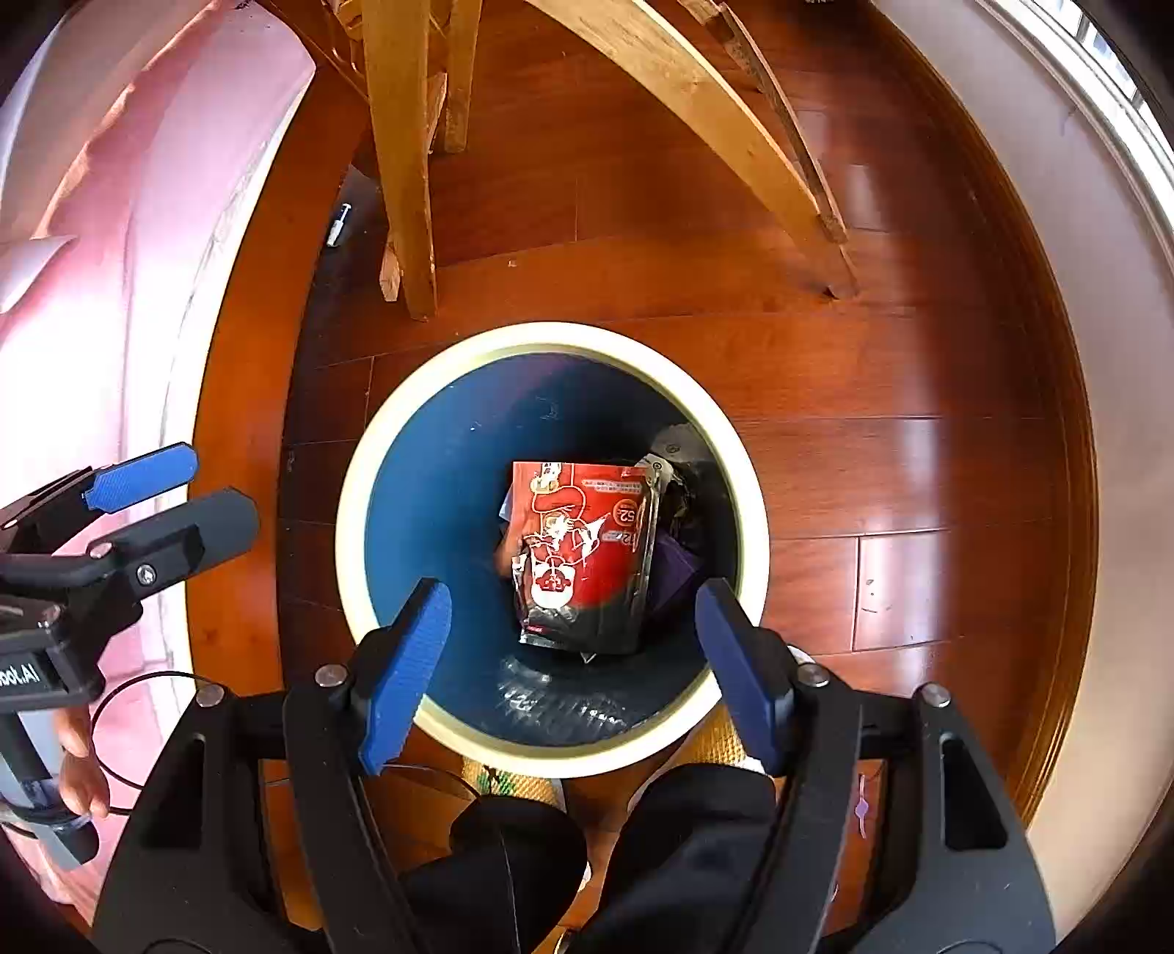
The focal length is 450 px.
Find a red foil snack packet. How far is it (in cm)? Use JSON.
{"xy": [582, 553], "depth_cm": 36.7}
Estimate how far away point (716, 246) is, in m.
0.490
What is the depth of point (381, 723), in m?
0.070
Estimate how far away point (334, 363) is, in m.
0.614
